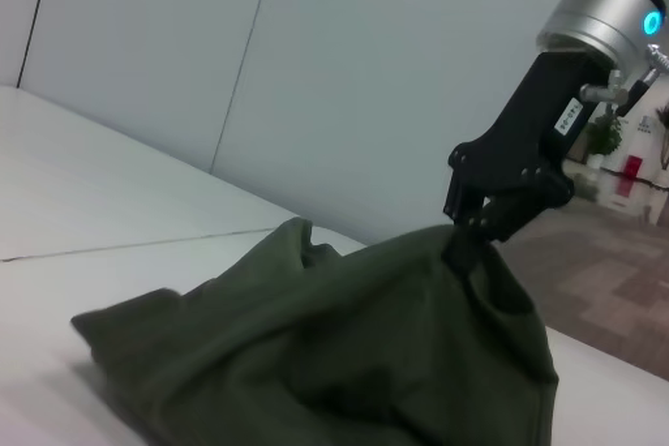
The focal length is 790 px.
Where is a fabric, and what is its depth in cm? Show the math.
Pixel: (385, 344)
Endpoints: (78, 332), (544, 332)
Size in pixels = 544 - 78 = 466 px
Actual size ~ 27.2 cm
Distance = focal length * actual size / size in pixels = 790 * 27.2 / 466 = 46.1 cm
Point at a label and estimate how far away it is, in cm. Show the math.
Pixel: (565, 123)
Endpoints: (559, 132), (578, 101)
Size in pixels = sqrt((578 - 559)**2 + (132 - 101)**2) = 36 px
Actual size ~ 2.2 cm
Distance = focal length * actual size / size in pixels = 790 * 2.2 / 36 = 48.3 cm
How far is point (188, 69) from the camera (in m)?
1.141
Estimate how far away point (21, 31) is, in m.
1.266
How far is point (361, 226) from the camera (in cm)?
100.6
